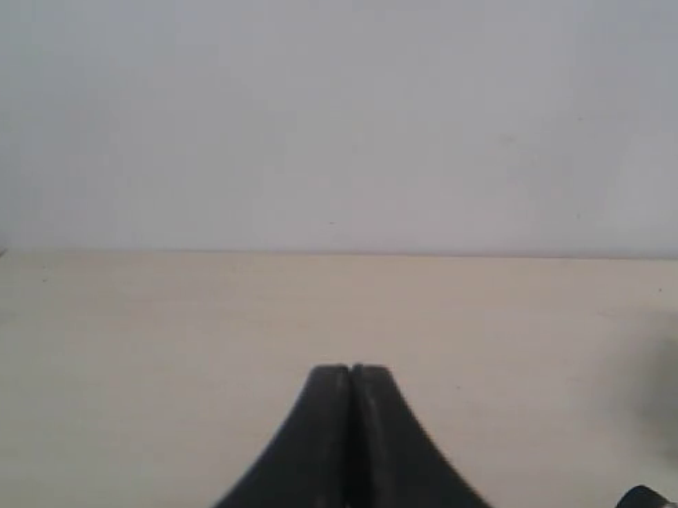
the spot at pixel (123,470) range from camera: 42.5 cm
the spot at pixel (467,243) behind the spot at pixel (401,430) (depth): 59.9 cm
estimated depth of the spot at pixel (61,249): 71.6 cm
